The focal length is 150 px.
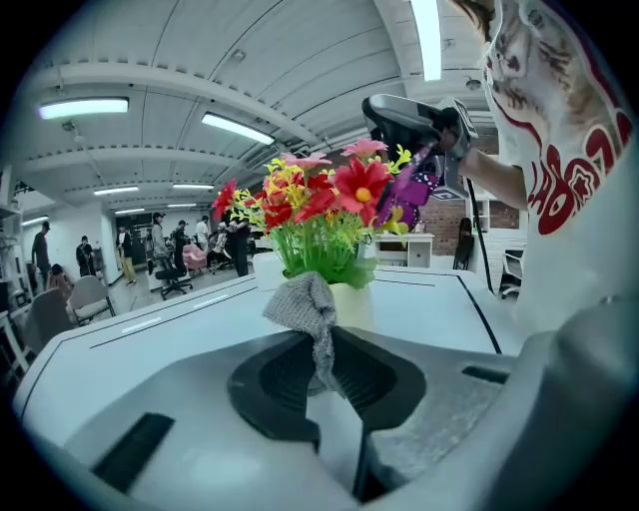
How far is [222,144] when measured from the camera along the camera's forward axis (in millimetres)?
2477

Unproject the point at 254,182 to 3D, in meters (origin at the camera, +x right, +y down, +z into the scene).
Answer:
(-2.208, -2.319, 4.446)

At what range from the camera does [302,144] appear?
281.2 cm

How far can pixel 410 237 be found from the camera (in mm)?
2049

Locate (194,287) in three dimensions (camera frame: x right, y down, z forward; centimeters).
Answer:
(-255.2, 71.3, 245.5)

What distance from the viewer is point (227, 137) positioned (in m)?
2.30

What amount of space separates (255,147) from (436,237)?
13.620 ft

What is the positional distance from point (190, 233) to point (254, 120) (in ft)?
15.42

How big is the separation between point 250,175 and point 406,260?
4.86 m

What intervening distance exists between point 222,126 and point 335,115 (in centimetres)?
189.3

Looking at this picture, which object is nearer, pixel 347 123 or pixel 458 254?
pixel 458 254

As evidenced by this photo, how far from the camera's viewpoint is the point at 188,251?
3.40m

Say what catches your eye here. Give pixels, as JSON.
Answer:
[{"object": "cloth", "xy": [303, 303]}, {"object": "flower pot", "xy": [354, 305]}]

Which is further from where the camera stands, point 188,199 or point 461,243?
point 188,199

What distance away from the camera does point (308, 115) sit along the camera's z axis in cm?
209.2

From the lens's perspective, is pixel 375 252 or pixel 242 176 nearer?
pixel 375 252

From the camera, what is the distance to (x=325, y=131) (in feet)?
8.66

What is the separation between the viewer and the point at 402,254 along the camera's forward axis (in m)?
2.45
